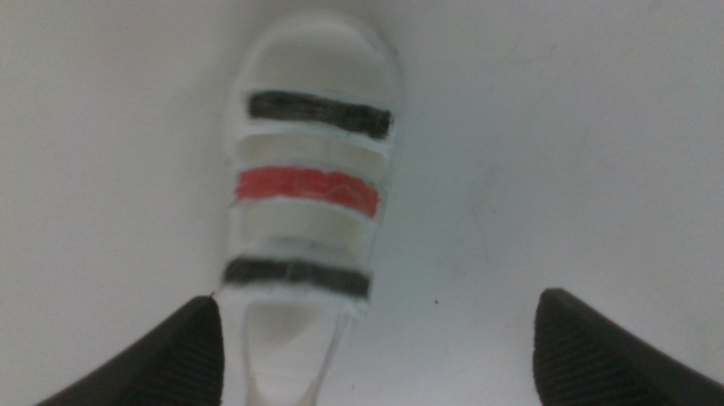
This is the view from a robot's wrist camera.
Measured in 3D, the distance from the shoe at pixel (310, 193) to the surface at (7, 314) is 13.4 cm.
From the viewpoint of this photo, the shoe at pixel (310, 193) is 15.0 cm away.
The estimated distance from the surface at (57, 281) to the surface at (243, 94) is 10.4 cm.
